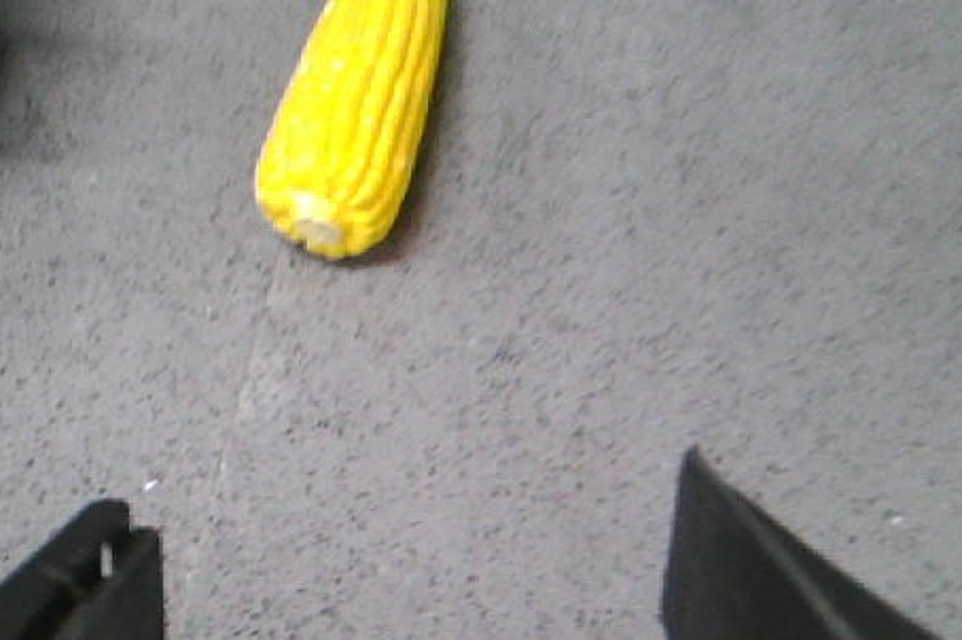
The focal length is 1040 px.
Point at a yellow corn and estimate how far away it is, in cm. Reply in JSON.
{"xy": [340, 151], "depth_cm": 34.0}
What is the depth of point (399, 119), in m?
0.359
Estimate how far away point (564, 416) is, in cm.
32.9
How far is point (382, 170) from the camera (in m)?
0.344
